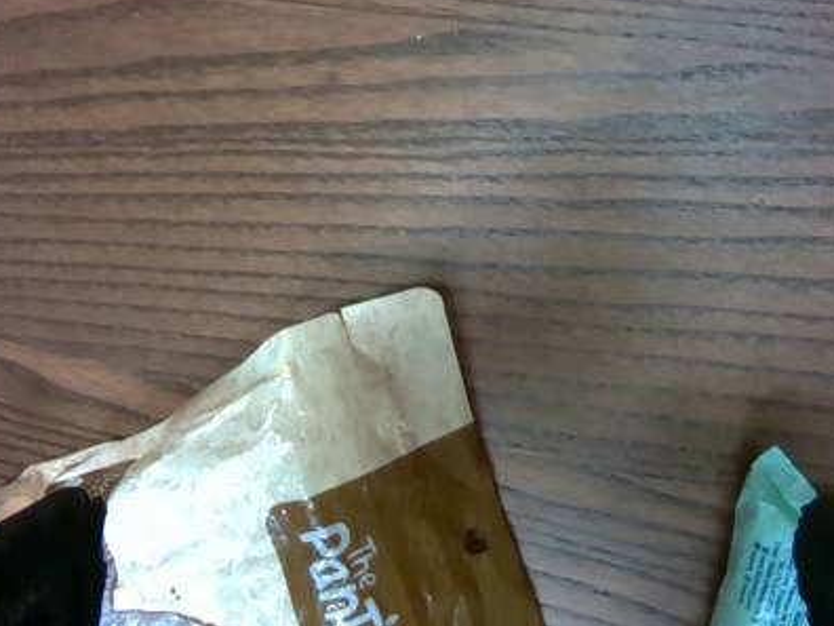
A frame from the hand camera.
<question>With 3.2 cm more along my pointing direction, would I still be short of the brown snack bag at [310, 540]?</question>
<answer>yep</answer>
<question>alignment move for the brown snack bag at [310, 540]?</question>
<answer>Slide 4.2 cm to the left and 6.7 cm down.</answer>
